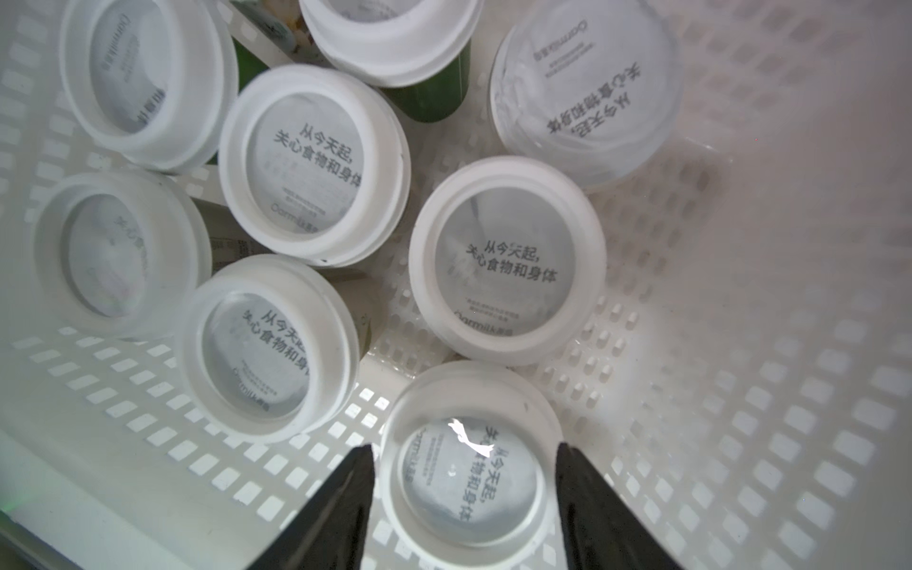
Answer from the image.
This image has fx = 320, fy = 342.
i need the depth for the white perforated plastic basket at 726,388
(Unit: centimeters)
13.2 cm
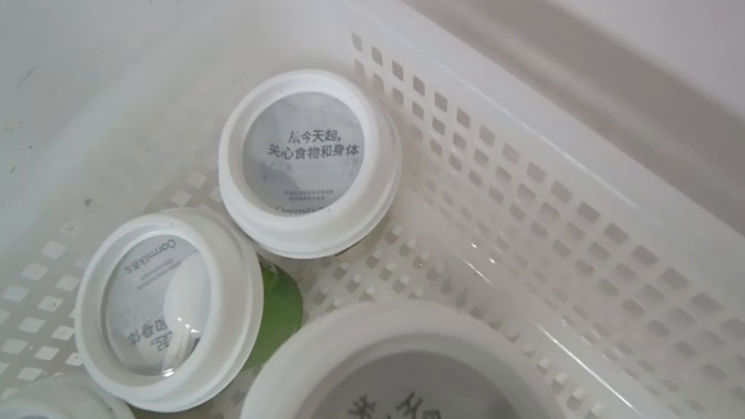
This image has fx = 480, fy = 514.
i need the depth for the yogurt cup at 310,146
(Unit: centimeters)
18.6 cm
